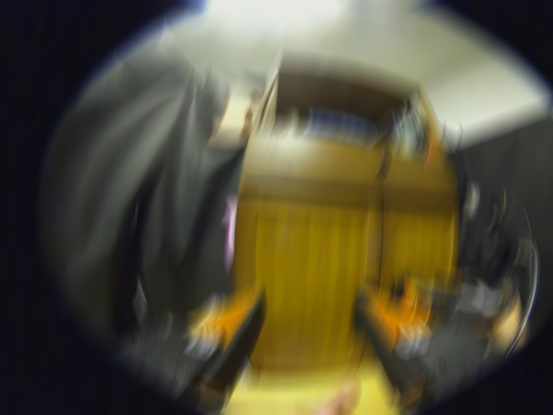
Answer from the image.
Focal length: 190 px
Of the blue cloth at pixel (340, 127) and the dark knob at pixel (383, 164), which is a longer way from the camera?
The blue cloth
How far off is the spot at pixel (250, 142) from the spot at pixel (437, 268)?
53.0 centimetres
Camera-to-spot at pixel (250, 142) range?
33.3 centimetres
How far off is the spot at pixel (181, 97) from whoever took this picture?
62.2 centimetres
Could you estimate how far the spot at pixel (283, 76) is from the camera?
52.8 centimetres
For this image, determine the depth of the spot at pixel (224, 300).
61.0 centimetres
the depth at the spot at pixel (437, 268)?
29.0 centimetres
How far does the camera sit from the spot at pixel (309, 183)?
31.4 centimetres
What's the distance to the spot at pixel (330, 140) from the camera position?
34.2 centimetres
